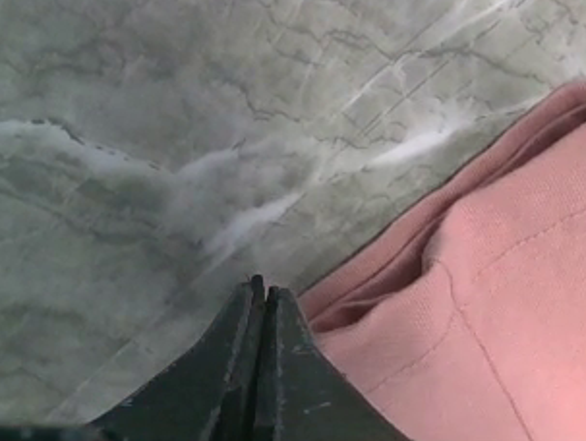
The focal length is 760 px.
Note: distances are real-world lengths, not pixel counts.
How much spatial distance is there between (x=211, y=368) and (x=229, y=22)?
6.7 cm

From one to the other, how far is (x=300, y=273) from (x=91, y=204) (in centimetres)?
4.6

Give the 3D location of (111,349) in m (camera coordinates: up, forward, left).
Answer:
(-0.025, 0.150, 0.036)

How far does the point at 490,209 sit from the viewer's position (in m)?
0.17

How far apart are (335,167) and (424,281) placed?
35 mm

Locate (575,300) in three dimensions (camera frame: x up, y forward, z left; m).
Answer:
(-0.020, 0.191, -0.072)

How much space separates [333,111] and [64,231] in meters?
0.06

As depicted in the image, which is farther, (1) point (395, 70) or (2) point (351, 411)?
(1) point (395, 70)

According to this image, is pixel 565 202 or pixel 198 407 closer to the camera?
pixel 198 407

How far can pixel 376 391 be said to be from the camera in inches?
6.88

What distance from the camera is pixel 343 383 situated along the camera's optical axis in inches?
3.74

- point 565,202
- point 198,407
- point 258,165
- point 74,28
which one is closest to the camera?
point 198,407

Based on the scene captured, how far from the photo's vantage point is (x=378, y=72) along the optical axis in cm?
15.2

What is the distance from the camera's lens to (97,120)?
13.5 cm

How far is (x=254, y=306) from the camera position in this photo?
0.431 feet

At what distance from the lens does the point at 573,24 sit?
0.17m

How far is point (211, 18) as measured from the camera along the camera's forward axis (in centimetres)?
13.6

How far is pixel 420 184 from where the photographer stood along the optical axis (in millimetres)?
165

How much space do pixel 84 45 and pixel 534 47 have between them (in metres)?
0.10

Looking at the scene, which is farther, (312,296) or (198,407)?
(312,296)

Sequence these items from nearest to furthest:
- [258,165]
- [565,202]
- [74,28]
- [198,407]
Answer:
[198,407]
[74,28]
[258,165]
[565,202]

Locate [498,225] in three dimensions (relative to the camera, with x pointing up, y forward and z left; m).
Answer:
(-0.001, 0.174, -0.047)

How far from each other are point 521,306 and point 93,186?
0.11 meters
